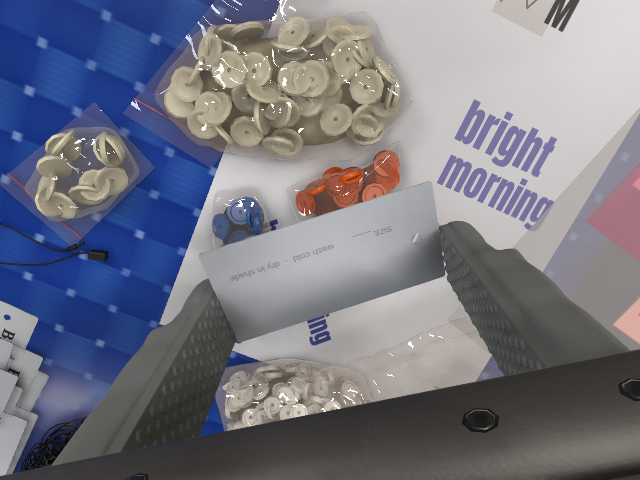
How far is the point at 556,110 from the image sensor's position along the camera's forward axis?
0.271 metres

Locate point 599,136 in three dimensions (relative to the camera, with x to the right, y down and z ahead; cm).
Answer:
(16.2, -6.0, 27.6)

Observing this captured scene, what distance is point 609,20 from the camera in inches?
10.12

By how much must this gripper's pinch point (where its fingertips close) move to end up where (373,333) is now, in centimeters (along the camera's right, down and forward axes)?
(2.9, 4.6, 12.6)

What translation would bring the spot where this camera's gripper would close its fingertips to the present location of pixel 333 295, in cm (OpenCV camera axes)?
(-0.1, 0.6, -0.3)

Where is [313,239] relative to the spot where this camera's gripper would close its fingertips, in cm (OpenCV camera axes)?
(-0.8, -1.5, -1.7)

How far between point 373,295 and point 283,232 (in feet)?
0.151

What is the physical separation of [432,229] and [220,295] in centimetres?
8.1

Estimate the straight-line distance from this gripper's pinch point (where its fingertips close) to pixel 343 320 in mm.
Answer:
128

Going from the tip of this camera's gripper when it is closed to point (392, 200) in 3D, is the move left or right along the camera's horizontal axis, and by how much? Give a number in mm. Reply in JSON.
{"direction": "right", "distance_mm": 19}

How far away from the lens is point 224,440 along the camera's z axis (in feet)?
0.241

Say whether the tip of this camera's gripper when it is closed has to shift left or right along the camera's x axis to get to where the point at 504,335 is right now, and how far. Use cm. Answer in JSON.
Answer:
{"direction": "right", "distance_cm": 3.8}

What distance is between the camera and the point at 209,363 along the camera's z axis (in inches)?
5.93

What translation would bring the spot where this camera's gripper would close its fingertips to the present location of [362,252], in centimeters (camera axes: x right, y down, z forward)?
(1.0, -1.1, -1.0)

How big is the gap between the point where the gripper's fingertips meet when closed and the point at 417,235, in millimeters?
120

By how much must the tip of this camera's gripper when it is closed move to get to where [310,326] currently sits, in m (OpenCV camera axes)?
(-0.012, 0.041, 0.123)

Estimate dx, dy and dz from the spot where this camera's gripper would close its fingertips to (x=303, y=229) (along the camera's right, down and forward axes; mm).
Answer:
(-12, -19, -19)

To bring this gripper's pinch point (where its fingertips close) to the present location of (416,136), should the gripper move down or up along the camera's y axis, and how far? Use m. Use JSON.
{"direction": "up", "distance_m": 0.075}

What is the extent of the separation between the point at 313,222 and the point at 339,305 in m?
0.038

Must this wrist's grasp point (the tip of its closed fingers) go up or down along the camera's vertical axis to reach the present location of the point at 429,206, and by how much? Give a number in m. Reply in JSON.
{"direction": "up", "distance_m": 0.027}
